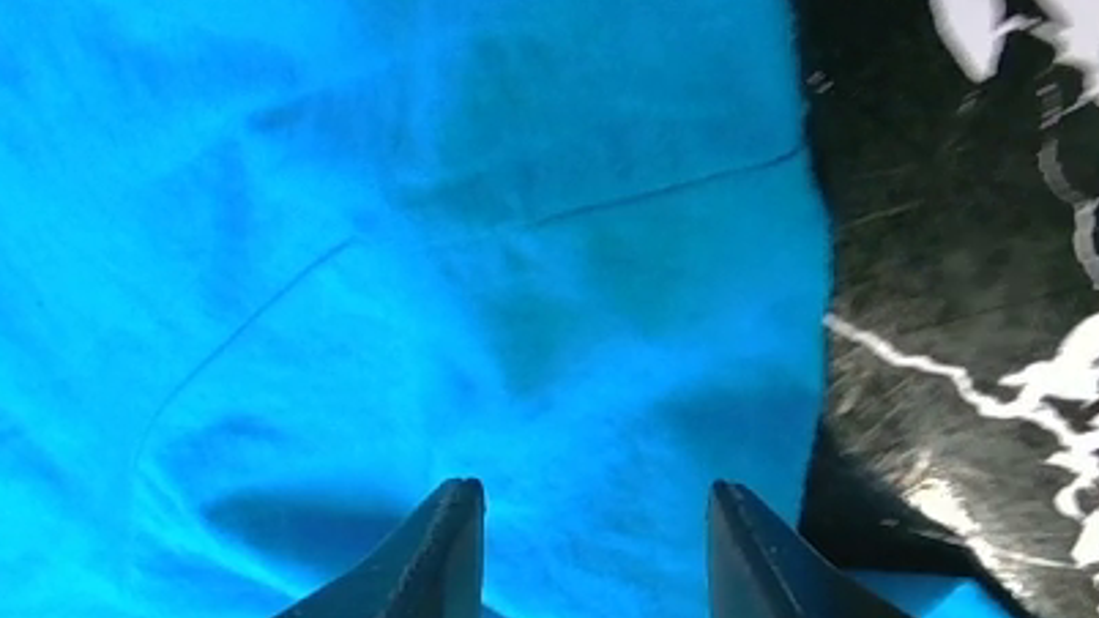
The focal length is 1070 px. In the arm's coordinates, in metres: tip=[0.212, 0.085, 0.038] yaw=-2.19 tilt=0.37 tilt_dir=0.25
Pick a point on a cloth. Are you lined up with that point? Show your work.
Cloth: at (261, 110)
Where the gripper would land: (628, 424)
Error right in the image ≈ -0.057 m
Error up in the image ≈ 0.043 m
Image right, in the arm's axes = (cos(yaw), sin(yaw)) = (cos(-2.19), sin(-2.19)) = (-0.580, -0.814)
Image up, in the arm's axes = (-sin(yaw), cos(yaw)) = (0.814, -0.580)
Move = error right · image right + error up · image up = -0.057 · (-0.580, -0.814) + 0.043 · (0.814, -0.580) = (0.068, 0.021) m
Goal = tip + move = (0.212, 0.085) + (0.068, 0.021) = (0.280, 0.106) m
Length of the move = √(0.068² + 0.021²) = 0.071 m
Lined up (within 0.02 m)? 0.071 ≥ 0.02, so no
